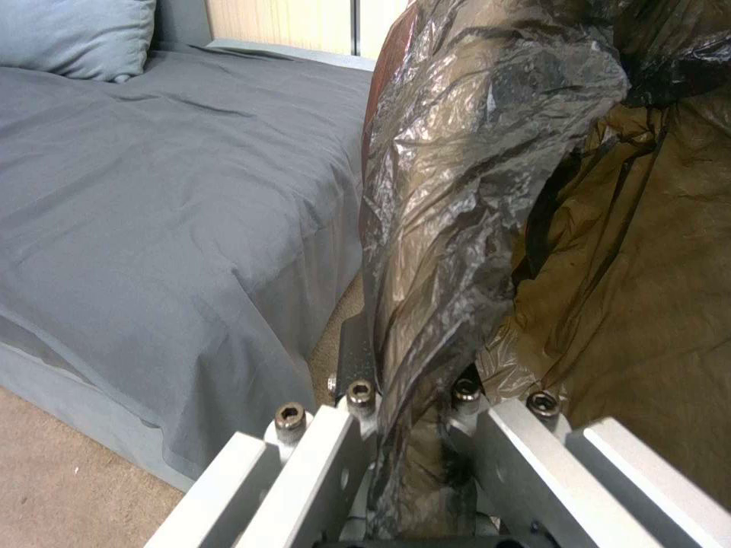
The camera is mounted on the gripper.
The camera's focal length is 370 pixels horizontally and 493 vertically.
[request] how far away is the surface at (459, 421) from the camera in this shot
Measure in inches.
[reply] 4
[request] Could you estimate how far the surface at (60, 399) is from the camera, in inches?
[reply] 22
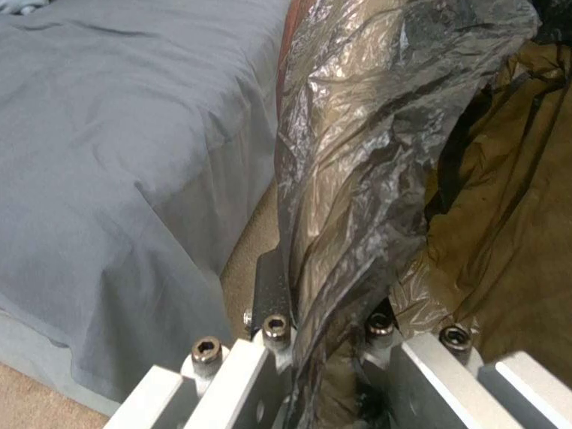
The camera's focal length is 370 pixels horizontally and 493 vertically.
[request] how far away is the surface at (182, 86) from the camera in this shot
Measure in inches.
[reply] 20
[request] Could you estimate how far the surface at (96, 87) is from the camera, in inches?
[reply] 20
